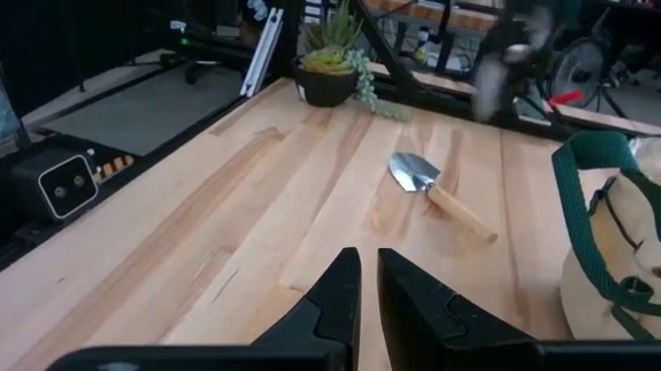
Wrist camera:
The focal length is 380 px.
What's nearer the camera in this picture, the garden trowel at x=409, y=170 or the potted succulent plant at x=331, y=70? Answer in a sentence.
The nearer one is the garden trowel.
